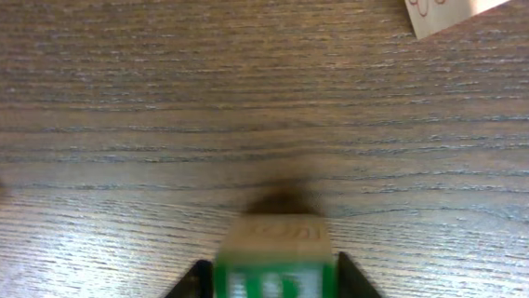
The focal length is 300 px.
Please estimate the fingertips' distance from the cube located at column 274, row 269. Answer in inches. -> Distance is 0.8 in.
